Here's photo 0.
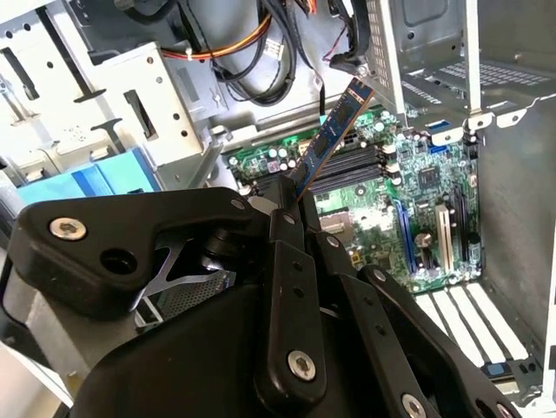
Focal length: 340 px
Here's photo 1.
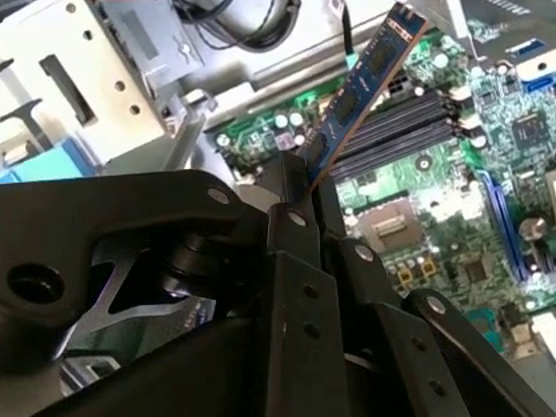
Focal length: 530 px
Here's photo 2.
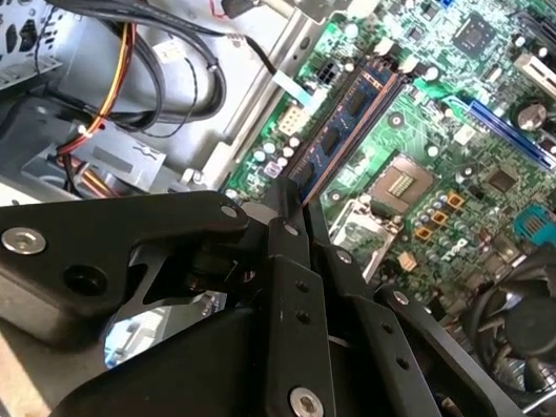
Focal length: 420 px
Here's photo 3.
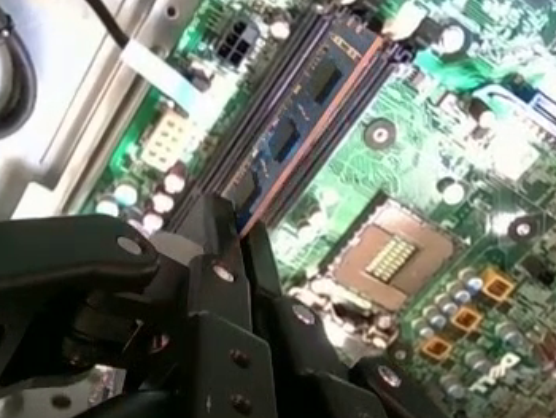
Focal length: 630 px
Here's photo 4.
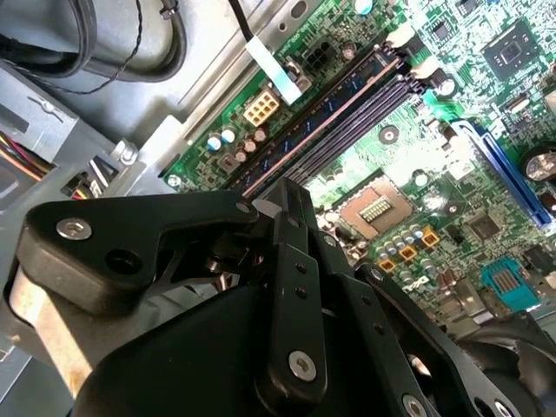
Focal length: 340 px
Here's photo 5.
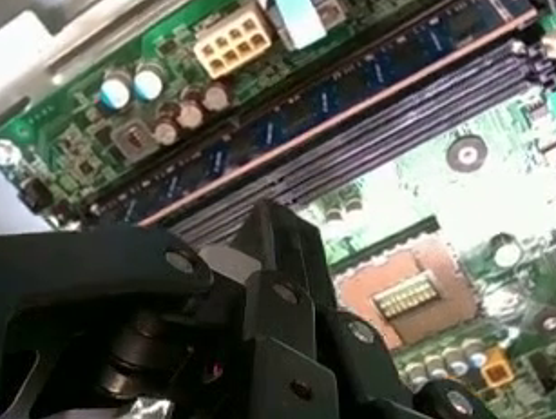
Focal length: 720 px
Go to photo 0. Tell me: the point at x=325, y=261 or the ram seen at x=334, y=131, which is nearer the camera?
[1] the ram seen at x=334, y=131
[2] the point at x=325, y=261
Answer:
2
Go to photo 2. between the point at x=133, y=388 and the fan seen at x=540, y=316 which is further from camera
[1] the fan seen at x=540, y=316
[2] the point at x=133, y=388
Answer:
1
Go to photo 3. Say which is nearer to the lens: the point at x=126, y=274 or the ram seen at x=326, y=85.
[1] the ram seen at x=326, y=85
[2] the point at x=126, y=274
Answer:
2
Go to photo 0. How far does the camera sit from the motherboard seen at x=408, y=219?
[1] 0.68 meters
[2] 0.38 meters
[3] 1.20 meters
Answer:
2
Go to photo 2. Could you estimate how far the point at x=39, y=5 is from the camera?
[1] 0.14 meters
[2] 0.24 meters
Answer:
2
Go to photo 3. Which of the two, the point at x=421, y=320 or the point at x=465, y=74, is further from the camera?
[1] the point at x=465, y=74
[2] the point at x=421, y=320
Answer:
2
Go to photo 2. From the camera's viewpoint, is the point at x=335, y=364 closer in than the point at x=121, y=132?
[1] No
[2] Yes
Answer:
2
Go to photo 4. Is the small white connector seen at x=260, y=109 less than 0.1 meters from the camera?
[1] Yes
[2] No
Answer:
2
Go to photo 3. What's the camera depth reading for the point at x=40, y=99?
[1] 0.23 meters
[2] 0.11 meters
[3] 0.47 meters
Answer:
1
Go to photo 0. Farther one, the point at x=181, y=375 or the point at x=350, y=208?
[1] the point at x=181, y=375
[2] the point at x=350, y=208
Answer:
2
